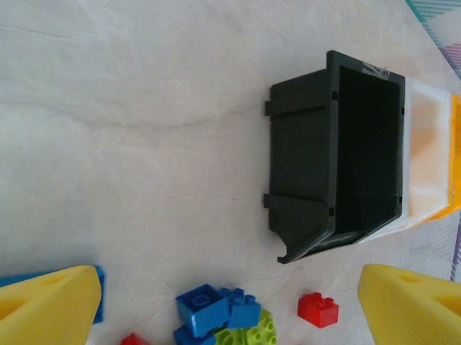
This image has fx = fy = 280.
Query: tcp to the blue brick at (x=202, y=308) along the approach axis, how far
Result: approximately 7.8 centimeters
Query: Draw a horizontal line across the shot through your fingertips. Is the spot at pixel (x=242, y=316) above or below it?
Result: below
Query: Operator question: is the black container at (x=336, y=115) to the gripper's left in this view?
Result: no
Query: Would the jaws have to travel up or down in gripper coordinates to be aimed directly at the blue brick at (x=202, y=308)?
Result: down
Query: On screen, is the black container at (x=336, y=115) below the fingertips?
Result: no
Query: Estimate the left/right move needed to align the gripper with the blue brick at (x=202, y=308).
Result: left: 1.8 centimeters
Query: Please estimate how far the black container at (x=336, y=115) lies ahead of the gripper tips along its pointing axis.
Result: approximately 14.6 centimeters
